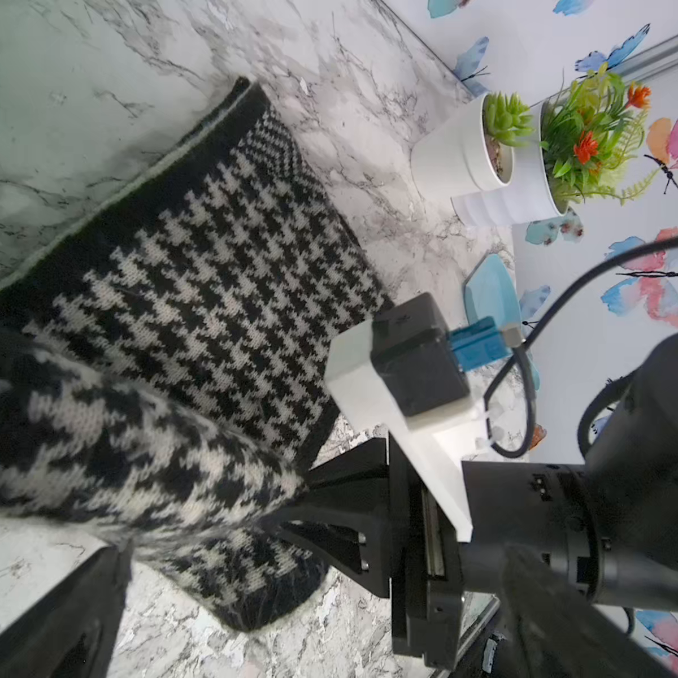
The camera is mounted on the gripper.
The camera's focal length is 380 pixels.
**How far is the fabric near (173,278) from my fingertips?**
178 millimetres.

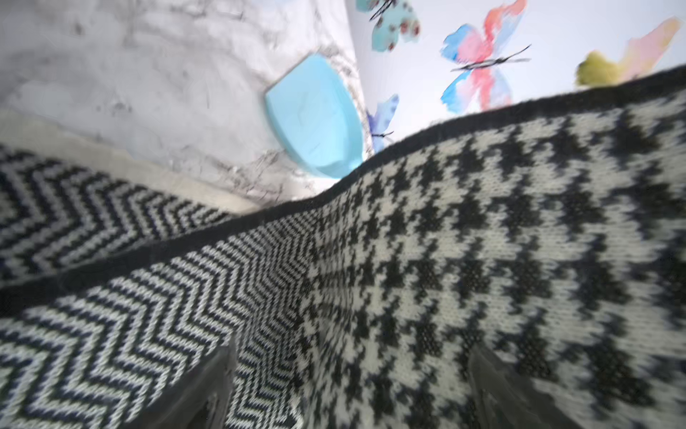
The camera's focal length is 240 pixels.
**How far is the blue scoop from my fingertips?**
286 millimetres.

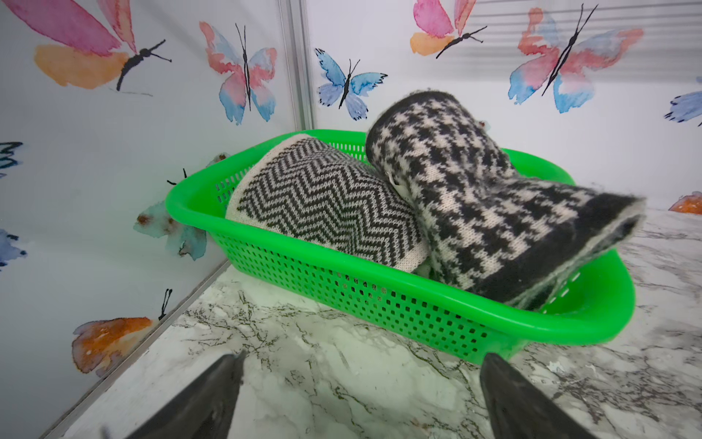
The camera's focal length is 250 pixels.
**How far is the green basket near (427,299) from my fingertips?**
64 millimetres.

